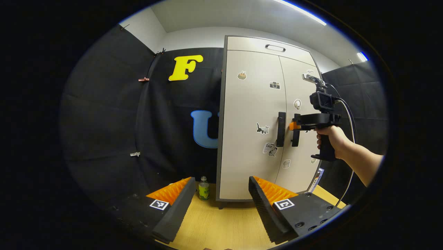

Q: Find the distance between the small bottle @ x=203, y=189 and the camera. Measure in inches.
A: 22.4 in
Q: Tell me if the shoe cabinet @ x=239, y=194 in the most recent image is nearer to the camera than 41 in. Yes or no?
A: Yes
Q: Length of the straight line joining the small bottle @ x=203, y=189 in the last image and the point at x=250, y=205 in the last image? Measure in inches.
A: 12.8 in
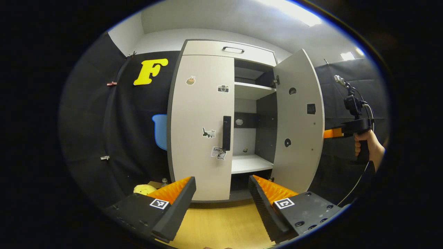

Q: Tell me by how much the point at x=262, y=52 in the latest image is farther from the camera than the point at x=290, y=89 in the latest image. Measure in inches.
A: 3.8 in
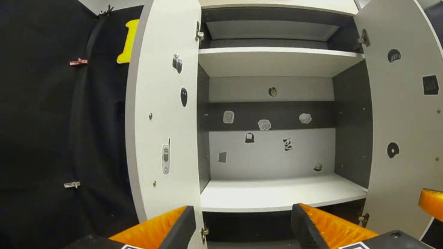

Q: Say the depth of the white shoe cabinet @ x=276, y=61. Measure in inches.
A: 20.6 in
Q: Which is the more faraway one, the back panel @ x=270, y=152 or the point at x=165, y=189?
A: The back panel @ x=270, y=152
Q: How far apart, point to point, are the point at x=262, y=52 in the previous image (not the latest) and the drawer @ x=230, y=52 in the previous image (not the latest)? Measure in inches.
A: 8.0 in
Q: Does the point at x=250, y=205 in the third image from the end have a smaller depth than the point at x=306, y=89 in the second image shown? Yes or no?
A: No
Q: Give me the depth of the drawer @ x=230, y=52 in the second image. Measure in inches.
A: 17.8 in
